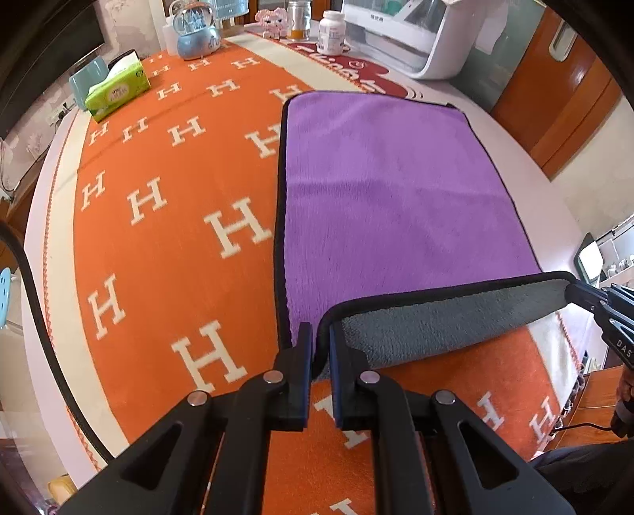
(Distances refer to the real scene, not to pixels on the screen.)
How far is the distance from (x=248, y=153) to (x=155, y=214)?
114mm

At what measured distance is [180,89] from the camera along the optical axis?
28.3cm

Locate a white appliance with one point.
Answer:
[412, 35]

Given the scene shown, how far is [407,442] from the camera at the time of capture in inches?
1.80

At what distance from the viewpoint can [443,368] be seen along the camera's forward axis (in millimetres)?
164

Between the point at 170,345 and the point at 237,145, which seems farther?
the point at 237,145

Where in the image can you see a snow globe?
(194,35)

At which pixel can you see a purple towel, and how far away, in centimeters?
[396,197], 20.9 centimeters

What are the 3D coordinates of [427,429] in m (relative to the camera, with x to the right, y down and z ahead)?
(0.035, 0.051, 0.058)

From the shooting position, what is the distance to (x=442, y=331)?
12.9 centimetres

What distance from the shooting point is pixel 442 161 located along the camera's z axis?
0.238 metres

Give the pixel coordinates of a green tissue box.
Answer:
(118,92)

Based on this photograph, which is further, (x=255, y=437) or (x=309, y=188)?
(x=309, y=188)

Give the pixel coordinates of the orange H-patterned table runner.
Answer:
(166, 221)

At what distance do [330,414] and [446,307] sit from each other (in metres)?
0.107

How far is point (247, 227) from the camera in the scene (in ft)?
0.642

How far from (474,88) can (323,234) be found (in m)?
0.538

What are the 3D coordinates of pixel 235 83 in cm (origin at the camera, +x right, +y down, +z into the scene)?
(-12.5, -28.9, 28.5)

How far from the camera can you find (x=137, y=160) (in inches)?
8.73

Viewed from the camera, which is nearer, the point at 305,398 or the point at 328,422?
the point at 305,398

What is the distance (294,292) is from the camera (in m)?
0.173

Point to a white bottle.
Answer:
[331, 31]
